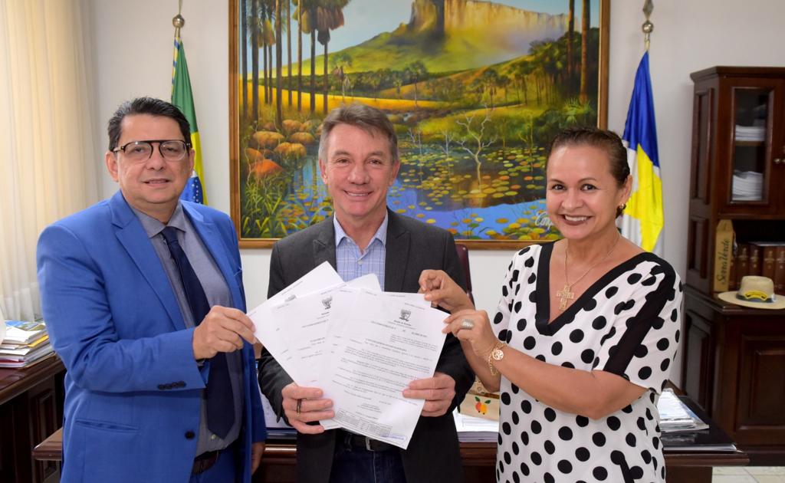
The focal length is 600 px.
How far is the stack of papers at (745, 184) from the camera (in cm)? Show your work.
Edge pixels: (731, 186), (763, 186)
Real size ~ 19.9 cm
Size in pixels = 763 - 731 = 32 px
Distance = focal length * real size / size in pixels = 600 * 19.9 / 32 = 373.1 cm
